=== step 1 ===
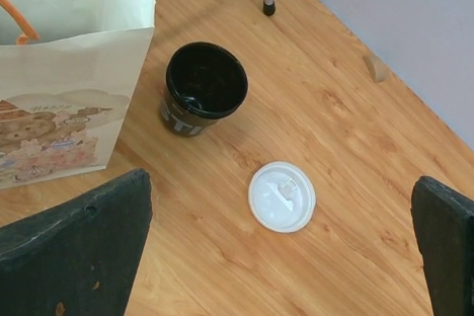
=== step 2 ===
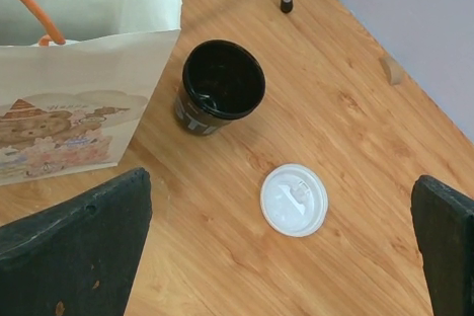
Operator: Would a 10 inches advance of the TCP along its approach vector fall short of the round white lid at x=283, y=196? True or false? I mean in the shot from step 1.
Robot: false
